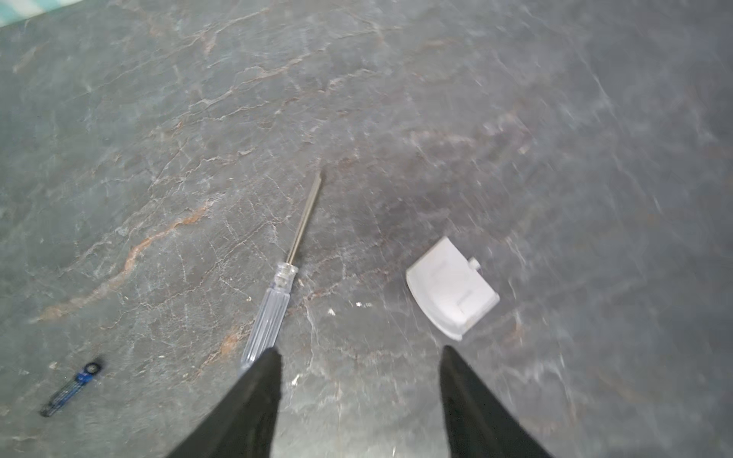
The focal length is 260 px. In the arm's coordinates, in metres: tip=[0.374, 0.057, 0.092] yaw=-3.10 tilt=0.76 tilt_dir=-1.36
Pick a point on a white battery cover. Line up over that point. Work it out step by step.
White battery cover: at (451, 287)
Where the gripper would land: (377, 334)
Error right in the picture ~ 0.050 m
Error up in the picture ~ 0.028 m
Picture right, in the arm's axes = (cos(yaw), sin(yaw)) = (cos(-3.10), sin(-3.10)) = (-0.999, -0.042)
Picture up, in the arm's axes = (-sin(yaw), cos(yaw)) = (0.042, -0.999)
Move = error right * picture right + error up * picture up = 0.050 * (-0.999, -0.042) + 0.028 * (0.042, -0.999) = (-0.049, -0.030) m
Goal = tip + move = (0.374, 0.057) + (-0.049, -0.030) = (0.325, 0.027) m
Distance to move = sqrt((-0.049)**2 + (-0.030)**2) = 0.057 m
Lined up before the move (within 0.02 m)? 0.057 >= 0.02, so no
